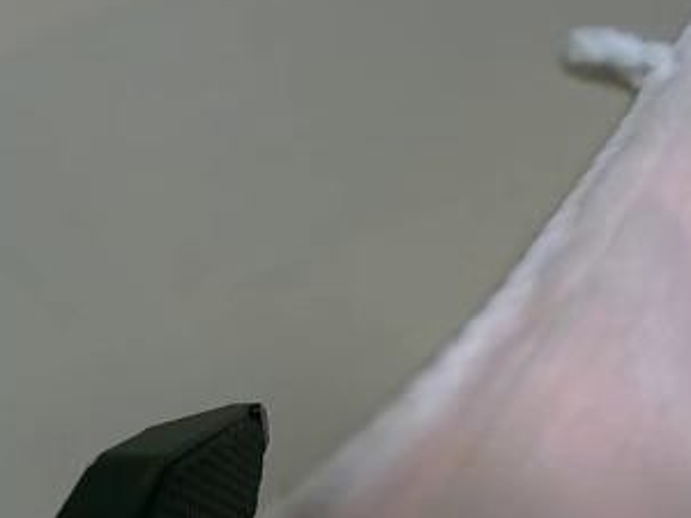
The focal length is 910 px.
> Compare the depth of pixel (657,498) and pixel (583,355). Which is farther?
Pixel (583,355), it's more distant.
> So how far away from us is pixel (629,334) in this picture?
18.2 cm from the camera.
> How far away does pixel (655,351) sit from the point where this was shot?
Somewhere near 17.8 cm.
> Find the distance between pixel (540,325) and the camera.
It's about 18.9 cm away.
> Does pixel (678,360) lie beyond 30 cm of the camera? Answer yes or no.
no
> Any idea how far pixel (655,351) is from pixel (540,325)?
Around 2.5 cm, point to point.
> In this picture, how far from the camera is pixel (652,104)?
About 24.9 cm from the camera.
